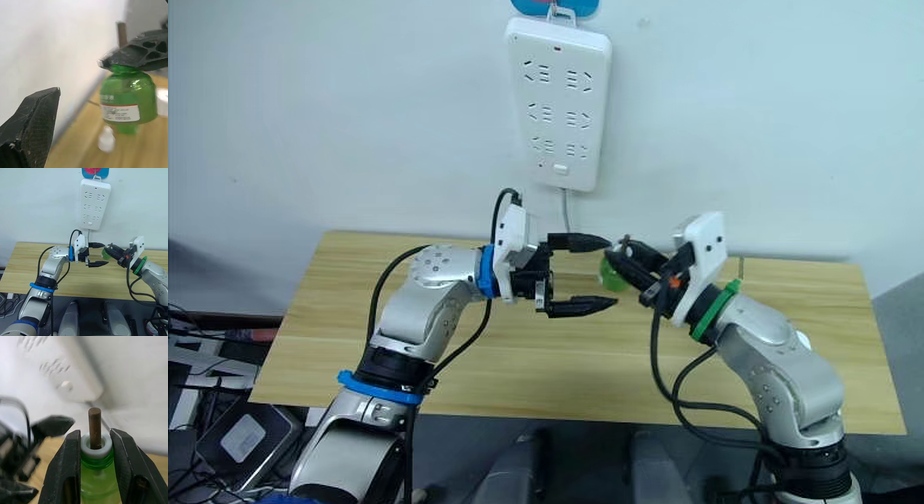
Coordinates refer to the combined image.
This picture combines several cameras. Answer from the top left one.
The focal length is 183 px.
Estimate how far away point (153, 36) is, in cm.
13.0
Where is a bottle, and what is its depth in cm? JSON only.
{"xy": [126, 101], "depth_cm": 13.2}
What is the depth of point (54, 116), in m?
0.093
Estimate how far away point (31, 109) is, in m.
0.071
